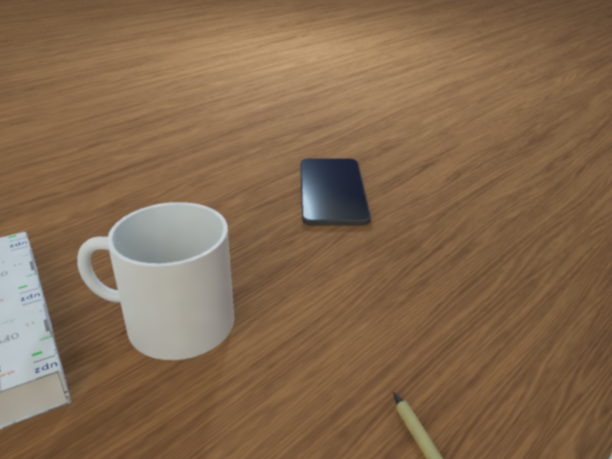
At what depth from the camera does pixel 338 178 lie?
688mm

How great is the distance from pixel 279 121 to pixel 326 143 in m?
0.111

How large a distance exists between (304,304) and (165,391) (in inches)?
5.69

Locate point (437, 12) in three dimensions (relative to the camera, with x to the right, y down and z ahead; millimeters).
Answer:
(389, -640, 1613)

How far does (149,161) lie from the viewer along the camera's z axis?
2.436ft

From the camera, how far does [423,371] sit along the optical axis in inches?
16.94

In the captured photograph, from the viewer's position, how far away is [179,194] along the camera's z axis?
2.188 feet

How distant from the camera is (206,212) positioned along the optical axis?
45.7 centimetres

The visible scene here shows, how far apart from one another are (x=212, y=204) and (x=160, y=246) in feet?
0.573

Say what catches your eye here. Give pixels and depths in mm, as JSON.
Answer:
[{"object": "mug", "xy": [172, 292], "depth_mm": 401}, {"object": "phone", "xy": [333, 193], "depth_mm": 657}, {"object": "pen", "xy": [431, 452], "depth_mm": 359}]

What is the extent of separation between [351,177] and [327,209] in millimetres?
89

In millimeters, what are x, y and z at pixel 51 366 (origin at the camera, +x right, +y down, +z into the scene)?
(-179, 97, 385)

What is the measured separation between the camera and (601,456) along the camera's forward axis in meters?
0.369

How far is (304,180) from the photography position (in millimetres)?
683

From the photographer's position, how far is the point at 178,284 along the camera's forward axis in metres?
0.399
